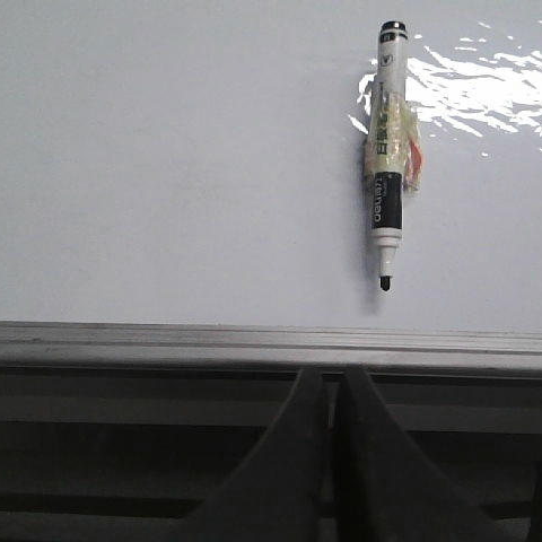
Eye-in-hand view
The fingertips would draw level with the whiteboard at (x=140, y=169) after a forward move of 19.6 cm.
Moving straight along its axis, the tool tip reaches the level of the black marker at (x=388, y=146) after 17.8 cm.
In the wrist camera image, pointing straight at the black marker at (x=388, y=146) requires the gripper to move up.
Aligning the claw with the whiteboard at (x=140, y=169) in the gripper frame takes 9.9 cm to the left and 0.7 cm up.
